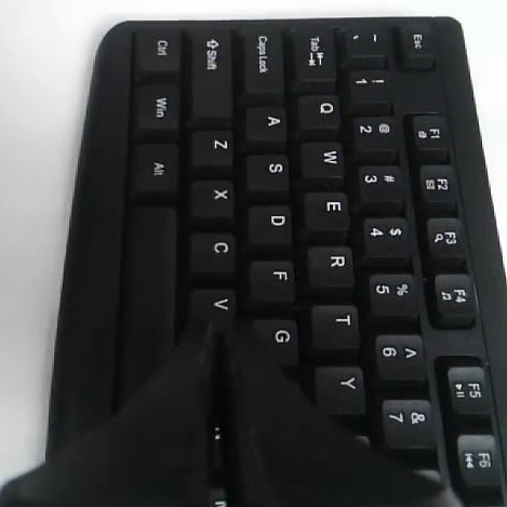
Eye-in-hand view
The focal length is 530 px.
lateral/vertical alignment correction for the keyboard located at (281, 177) right by 0.9 in; up by 1.2 in
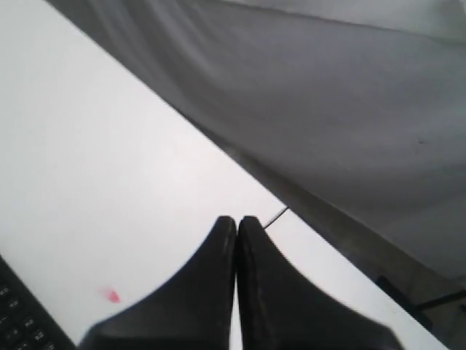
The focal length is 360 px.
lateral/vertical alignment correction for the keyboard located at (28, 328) left by 8.9 in; down by 9.6 in
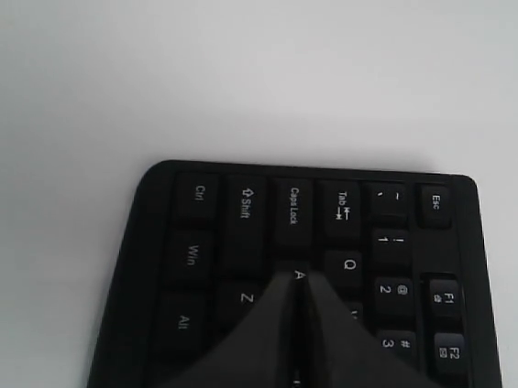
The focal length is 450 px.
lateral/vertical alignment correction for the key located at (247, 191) left by 0.7 in; up by 0.6 in
